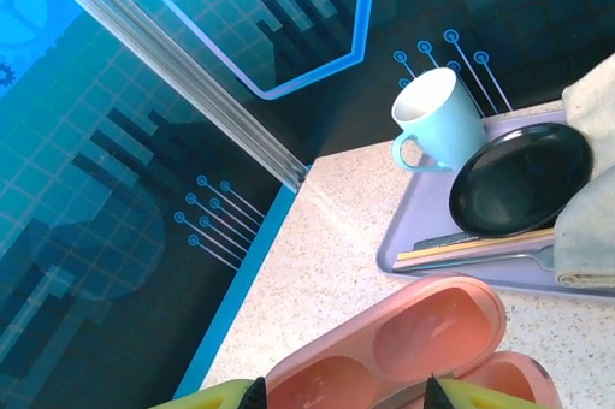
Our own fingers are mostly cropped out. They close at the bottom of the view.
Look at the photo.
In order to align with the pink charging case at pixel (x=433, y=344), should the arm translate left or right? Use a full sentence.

The pink charging case at pixel (x=433, y=344) is positioned to the gripper's right.

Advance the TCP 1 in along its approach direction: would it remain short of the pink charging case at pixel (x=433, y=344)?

No

